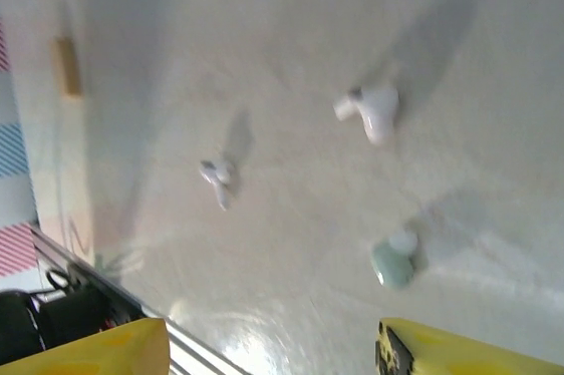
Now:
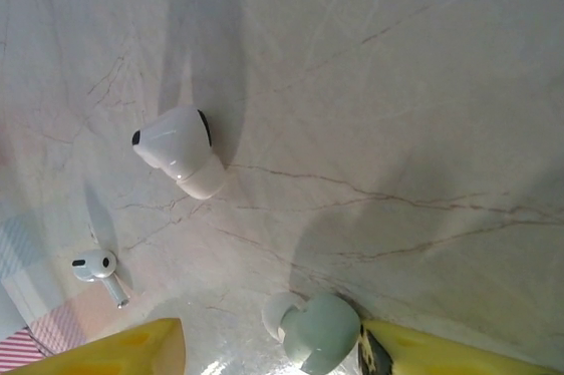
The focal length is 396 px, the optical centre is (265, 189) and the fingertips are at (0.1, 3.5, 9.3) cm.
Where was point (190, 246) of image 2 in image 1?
[326, 173]
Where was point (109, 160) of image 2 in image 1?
[281, 102]
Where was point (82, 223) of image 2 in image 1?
[212, 139]
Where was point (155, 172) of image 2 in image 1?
[327, 119]
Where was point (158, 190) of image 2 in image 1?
[319, 131]
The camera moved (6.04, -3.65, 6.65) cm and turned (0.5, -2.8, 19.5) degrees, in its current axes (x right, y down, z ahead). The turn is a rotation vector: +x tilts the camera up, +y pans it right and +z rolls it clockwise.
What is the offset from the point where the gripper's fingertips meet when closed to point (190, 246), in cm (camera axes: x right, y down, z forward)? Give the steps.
Match in image 1: (326, 173)
Lens distortion: small
With the camera's turn undone = (326, 173) rotated by (-0.5, 2.8, -19.5) degrees = (337, 153)
Disparity in x = 337 - 190 = 147 px
Pixels from centre = 337 - 265 = 72 px
Depth = (focal length · move right - pixels from centre · move ahead) / disparity = (396 · 6.04 - 72 · 6.65) / 147 = (2391.84 - 478.8) / 147 = 1913.04 / 147 = 13.0 cm
Right of the camera = (x - centre x) · depth / focal length = (190 - 265) · 13.0 / 396 = -2.5 cm
Down from the camera = (y - centre y) · depth / focal length = (246 - 189) · 13.0 / 396 = 1.9 cm
From the fingertips = (right, down, depth) - fingertips = (-2.5, 1.9, 13.0) - (0.1, 3.5, 9.3) = (-2.6, -1.6, 3.7) cm
Between the fingers? no
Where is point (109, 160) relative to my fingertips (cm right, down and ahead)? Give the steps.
Match in image 1: (281, 102)
Lens distortion: small
With the camera's turn undone = (281, 102) rotated by (-0.5, 2.8, -19.5) degrees = (271, 102)
Disparity in x = 271 - 109 = 162 px
Pixels from centre = 271 - 265 = 6 px
Depth = (focal length · move right - pixels from centre · move ahead) / disparity = (396 · 6.04 - 6 · 6.65) / 162 = (2391.84 - 39.9) / 162 = 2351.94 / 162 = 14.5 cm
Right of the camera = (x - centre x) · depth / focal length = (109 - 265) · 14.5 / 396 = -5.7 cm
Down from the camera = (y - centre y) · depth / focal length = (160 - 189) · 14.5 / 396 = -1.1 cm
From the fingertips = (right, down, depth) - fingertips = (-5.7, -1.1, 14.5) - (0.1, 3.5, 9.3) = (-5.8, -4.6, 5.2) cm
Between the fingers? no
